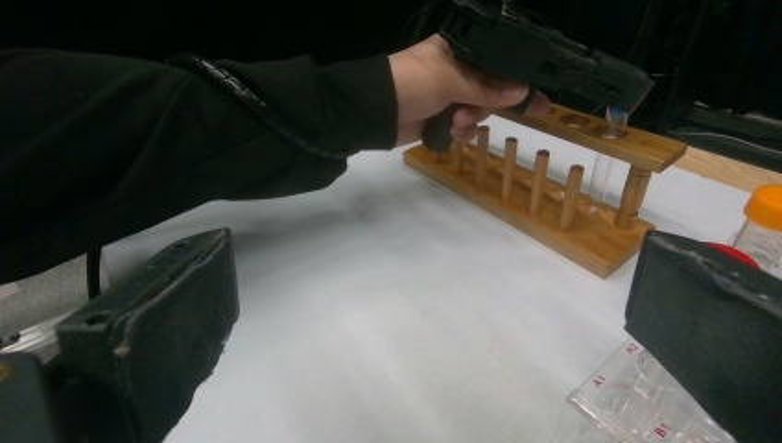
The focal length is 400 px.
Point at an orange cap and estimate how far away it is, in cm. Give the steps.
Position in the image: (764, 205)
Edges: (762, 185), (762, 226)
Span in the image = 226 − 185 = 41 px
True span ≈ 1.7 cm
Distance from the camera = focal length × true span / span in the image = 400 × 1.7 / 41 = 16.6 cm
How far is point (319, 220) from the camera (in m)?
0.379
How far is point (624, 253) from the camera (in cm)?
29.1
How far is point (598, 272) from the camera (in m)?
0.293
